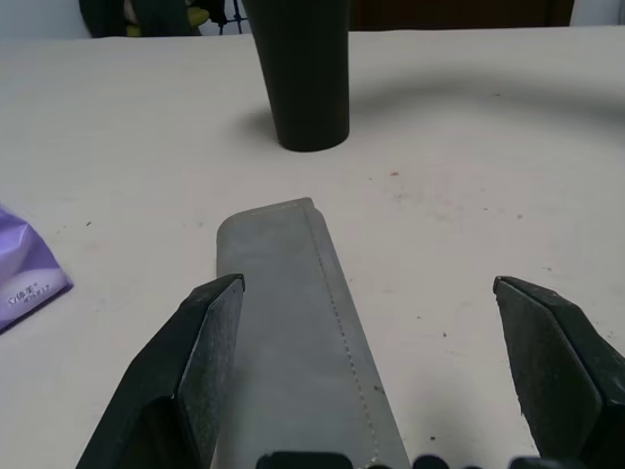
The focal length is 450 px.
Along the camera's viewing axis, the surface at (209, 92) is 0.505 m out.
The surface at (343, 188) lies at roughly 0.299 m from the camera.
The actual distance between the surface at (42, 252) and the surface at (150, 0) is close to 1.404 m.
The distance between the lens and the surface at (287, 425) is 0.136 m.
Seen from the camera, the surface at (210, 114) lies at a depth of 0.445 m.
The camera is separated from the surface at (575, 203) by 0.252 m.
